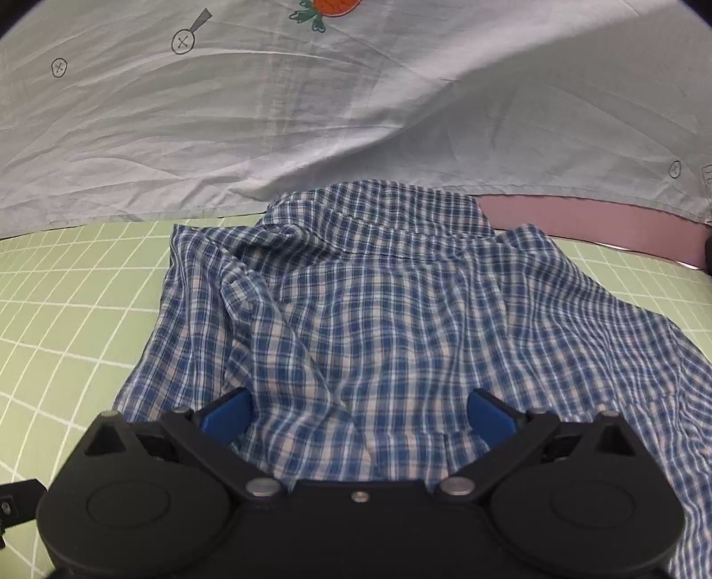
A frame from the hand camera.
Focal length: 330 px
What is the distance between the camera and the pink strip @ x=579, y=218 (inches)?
~11.6 inches
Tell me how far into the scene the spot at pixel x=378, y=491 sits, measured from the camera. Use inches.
~2.1 inches
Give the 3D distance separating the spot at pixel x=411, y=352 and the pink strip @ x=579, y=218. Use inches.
~11.1 inches
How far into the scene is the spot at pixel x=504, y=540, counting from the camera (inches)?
~1.5 inches
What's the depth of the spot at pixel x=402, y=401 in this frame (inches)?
~5.4 inches
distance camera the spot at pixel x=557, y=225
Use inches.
~11.7 inches
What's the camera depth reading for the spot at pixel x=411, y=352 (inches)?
~6.1 inches
